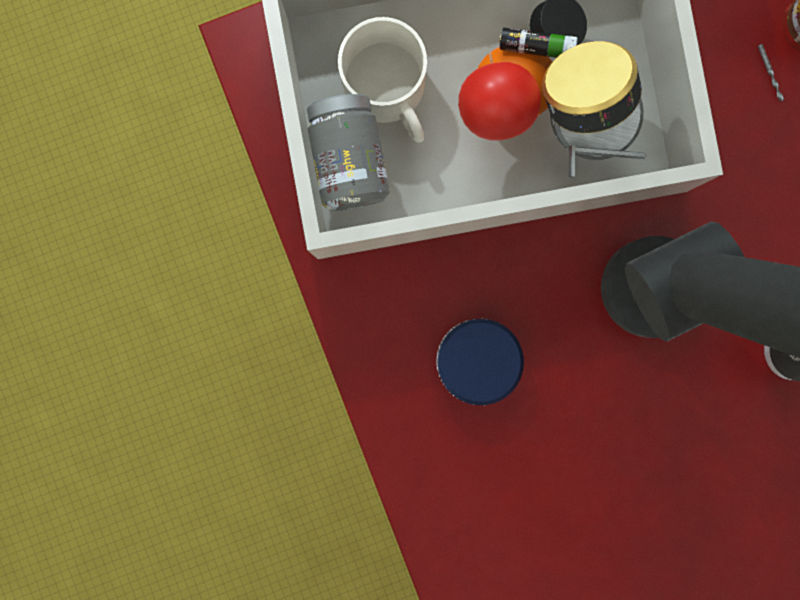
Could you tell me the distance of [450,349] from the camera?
1019 mm

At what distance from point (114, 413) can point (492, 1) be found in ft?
3.959

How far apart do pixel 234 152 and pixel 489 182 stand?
1.008 meters

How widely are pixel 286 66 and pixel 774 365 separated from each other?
557 millimetres

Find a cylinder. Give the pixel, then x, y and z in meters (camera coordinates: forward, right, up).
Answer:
(560, 19), at (0.990, 0.152, 0.266)

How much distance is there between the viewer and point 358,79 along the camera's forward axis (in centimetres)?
105.4

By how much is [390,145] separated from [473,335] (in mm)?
211

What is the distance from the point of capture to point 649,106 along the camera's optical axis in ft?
3.469

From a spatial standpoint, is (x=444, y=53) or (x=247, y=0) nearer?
(x=444, y=53)

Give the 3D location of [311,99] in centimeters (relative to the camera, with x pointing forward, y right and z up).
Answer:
(105.8, -9.0, 20.3)

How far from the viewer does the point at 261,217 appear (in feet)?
6.436

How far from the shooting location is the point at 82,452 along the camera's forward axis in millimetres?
1950

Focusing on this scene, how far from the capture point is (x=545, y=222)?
1057 mm

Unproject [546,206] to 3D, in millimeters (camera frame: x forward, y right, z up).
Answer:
(937, 132, 84)

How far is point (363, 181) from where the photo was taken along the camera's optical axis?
93.0 centimetres

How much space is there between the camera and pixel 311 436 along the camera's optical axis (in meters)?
1.950

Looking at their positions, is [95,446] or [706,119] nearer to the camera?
[706,119]
